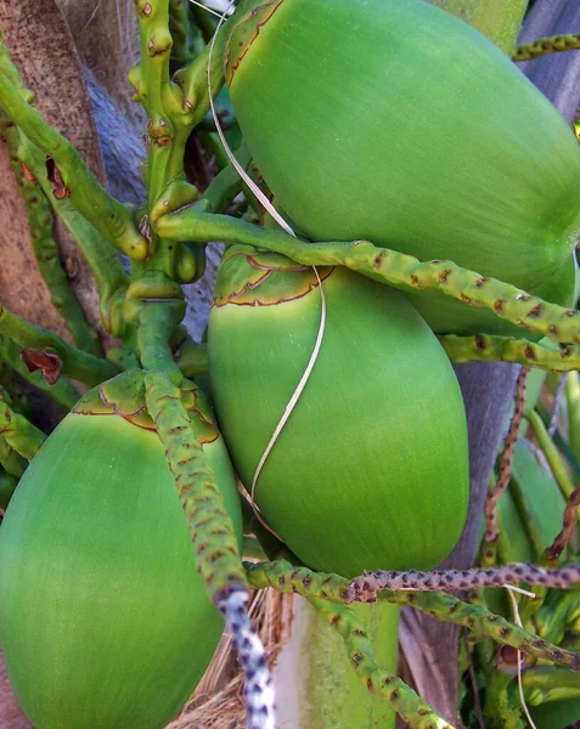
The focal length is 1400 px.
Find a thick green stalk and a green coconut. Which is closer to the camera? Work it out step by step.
Thick green stalk: at (196, 490), depth ≈ 69.8 cm
Green coconut: at (344, 414), depth ≈ 83.3 cm
Comparison: 69.8 < 83.3
Answer: thick green stalk
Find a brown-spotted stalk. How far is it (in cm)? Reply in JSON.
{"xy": [506, 459], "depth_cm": 104.5}
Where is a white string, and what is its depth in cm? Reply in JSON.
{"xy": [296, 393], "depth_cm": 84.1}
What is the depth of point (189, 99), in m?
0.936
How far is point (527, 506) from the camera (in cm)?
127.7
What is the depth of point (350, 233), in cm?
84.9
